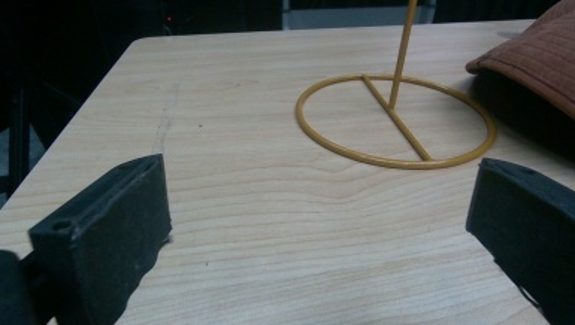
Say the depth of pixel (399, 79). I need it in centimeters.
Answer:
25.8 centimeters
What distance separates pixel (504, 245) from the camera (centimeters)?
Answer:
7.9 centimeters
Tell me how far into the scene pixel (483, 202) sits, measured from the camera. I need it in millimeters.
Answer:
86 millimeters
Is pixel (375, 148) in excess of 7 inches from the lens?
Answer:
yes
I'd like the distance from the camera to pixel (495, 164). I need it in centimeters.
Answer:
8.4 centimeters
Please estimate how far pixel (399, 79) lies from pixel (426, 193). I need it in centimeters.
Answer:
10.6 centimeters
